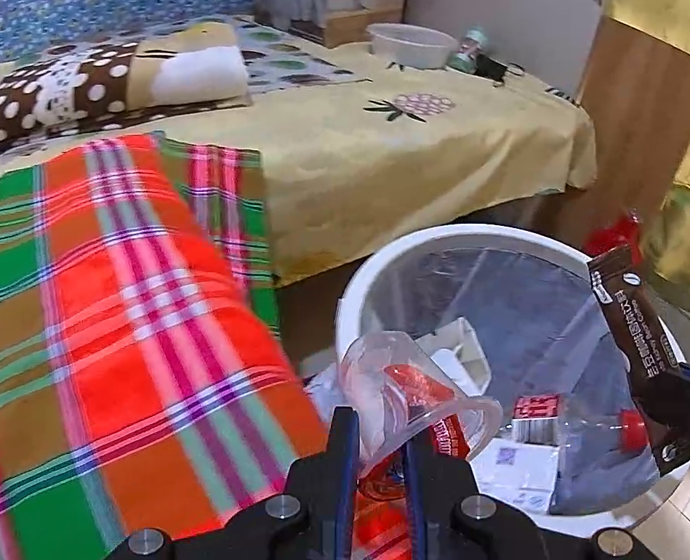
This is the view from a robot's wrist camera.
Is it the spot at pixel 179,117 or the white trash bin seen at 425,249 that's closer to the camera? white trash bin seen at 425,249
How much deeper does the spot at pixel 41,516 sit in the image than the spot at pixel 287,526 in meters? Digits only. 0.076
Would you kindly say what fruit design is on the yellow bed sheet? The yellow sheet has a pineapple design on it.
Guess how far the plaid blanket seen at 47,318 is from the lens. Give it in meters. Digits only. 0.220
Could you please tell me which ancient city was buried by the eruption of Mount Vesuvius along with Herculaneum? Pompeii was buried by the eruption along with Herculaneum.
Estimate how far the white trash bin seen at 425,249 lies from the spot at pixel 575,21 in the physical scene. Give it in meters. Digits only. 0.907
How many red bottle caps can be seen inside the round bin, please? There is one red bottle cap in the bin.
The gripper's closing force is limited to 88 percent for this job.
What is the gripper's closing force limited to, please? It is limited to 88 percent.
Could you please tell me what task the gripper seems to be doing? It seems to be putting a clear plastic cup into a bin of rubbish.
